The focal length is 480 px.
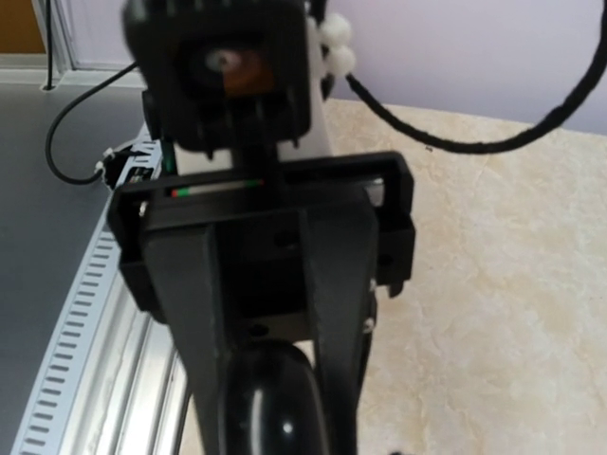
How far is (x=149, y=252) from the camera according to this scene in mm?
130

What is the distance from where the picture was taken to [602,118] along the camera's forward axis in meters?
0.69

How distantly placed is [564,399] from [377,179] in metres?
0.35

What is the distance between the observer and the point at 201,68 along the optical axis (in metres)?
0.10

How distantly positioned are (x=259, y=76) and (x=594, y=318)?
475 millimetres

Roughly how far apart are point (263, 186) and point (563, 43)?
25.30 inches

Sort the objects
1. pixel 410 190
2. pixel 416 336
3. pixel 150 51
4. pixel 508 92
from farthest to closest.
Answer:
pixel 508 92 → pixel 416 336 → pixel 410 190 → pixel 150 51

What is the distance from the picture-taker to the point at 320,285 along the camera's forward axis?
0.406 ft

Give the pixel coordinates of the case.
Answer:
(270, 408)

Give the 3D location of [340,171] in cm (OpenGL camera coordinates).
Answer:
(1.3, 1.8, -15.6)

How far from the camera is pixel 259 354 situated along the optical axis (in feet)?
0.32

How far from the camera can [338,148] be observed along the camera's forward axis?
1.902 feet

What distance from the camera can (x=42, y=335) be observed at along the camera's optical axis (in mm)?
394

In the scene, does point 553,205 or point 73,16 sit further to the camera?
point 73,16

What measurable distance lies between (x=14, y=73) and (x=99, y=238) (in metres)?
0.39

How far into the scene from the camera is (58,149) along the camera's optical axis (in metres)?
0.56

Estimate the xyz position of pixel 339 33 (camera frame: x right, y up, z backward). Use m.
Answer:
(0.010, 0.049, -0.116)

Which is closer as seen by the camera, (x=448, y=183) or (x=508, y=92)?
(x=448, y=183)
